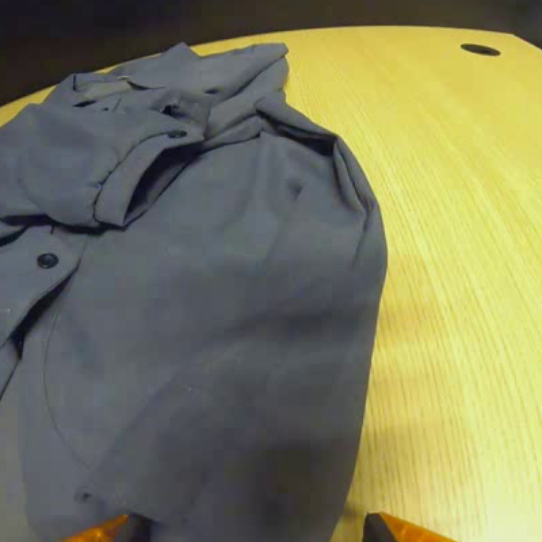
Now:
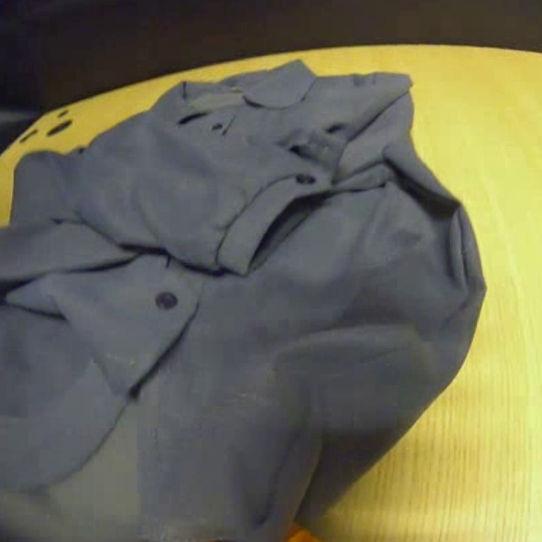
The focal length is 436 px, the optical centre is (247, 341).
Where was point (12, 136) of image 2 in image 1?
out of view
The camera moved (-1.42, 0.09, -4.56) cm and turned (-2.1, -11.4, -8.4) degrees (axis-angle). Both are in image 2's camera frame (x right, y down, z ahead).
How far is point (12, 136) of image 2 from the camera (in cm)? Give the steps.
Match in image 1: out of view, so can't triangulate
Depth by eye ~ 72.7 cm
